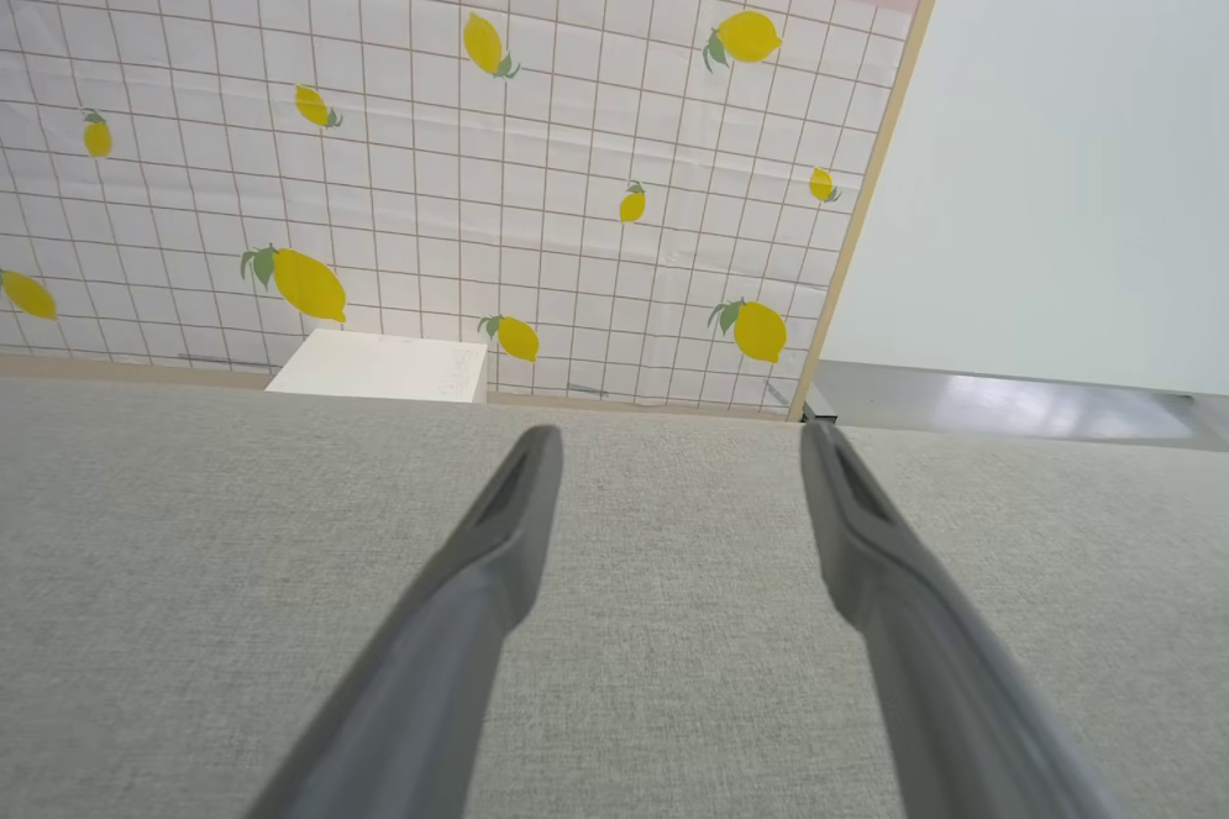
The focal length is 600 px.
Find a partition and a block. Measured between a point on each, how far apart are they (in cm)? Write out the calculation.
Partition: pixel (1103, 163), depth: about 96.3 cm
Block: pixel (381, 367), depth: about 72.7 cm
Offset across the image: about 111.9 cm
Depth offset = 96.3 - 72.7 = 23.6 cm
Total distance = sqrt(offset across the image^2 + depth offset^2) = sqrt(111.9^2 + 23.6^2) = 114.4 cm
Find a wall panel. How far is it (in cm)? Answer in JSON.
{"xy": [362, 163], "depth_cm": 67.5}
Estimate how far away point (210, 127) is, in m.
0.64
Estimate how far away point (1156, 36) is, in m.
0.87
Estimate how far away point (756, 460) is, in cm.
31.3
